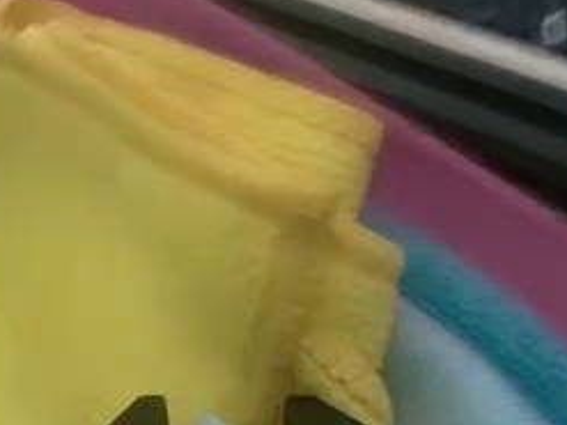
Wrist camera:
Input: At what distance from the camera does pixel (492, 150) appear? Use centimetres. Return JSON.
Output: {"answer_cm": 19.7}
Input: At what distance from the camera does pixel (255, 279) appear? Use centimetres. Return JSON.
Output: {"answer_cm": 12.4}
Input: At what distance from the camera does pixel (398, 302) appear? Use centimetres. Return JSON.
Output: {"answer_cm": 13.2}
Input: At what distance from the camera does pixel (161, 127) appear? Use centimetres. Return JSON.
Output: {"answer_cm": 14.4}
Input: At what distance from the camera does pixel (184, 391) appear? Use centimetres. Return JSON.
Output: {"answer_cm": 12.2}
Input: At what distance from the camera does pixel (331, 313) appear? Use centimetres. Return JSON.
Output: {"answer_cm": 12.5}
